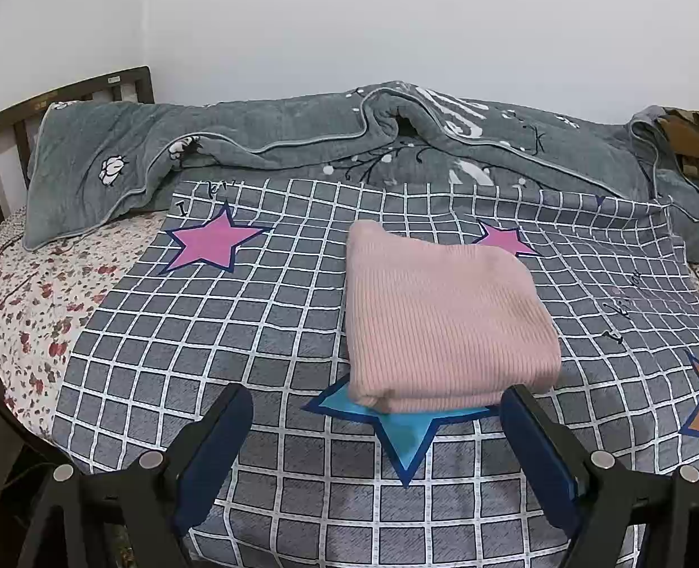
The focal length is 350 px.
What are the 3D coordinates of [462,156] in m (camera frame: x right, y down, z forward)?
(0.213, -0.247, 0.610)

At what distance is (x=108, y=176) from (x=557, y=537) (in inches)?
35.82

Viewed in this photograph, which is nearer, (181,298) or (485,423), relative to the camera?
(485,423)

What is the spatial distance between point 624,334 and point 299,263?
443 mm

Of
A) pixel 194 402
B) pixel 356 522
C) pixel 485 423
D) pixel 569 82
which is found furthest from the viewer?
pixel 569 82

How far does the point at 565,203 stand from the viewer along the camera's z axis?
0.543 m

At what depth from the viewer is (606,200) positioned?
1.701 ft

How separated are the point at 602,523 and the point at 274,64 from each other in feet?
3.737

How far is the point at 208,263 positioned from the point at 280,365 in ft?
0.739

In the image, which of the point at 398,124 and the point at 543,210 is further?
the point at 398,124

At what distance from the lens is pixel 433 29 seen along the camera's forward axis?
2.467 ft

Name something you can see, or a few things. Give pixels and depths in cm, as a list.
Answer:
- pink ribbed garment [446, 319]: 28.6 cm
- grey quilt [382, 139]: 61.6 cm
- grey checked sheet [246, 341]: 34.7 cm

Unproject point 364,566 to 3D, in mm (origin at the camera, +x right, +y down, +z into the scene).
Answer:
(7, 218, 203)

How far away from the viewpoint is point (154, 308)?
38.6 centimetres

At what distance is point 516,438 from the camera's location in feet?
0.293

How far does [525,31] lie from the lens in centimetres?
69.0

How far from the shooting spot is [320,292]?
16.58 inches

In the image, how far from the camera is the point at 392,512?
23.8 centimetres
